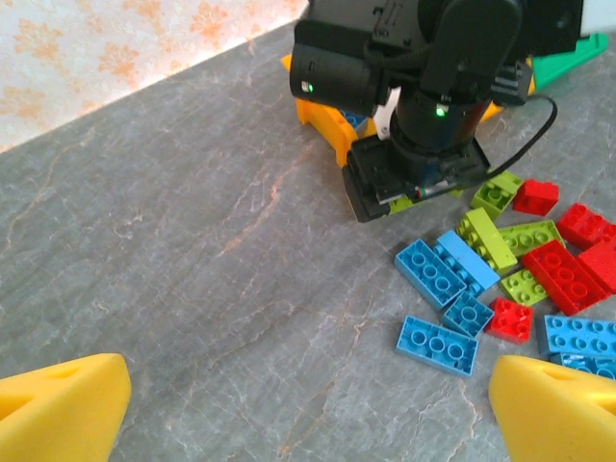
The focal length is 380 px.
Input: Tell me the sideways distance I'd have to cover to line up with the blue lego seen at 561,334. (Unit: centimetres) Positive means right.
Output: 22.1
Input: How far to go forward till I'm level with the blue lego seen at 561,334? (Unit: centimetres)
Output: 18.9
Input: Whether the light blue plastic brick seen at 430,276 is to the gripper's right. Write 1 for yes and 0 for no.
Output: 1
Input: How much approach distance remains between the fingertips and the light blue plastic brick seen at 430,276? (Unit: centimetres)
Output: 24.6
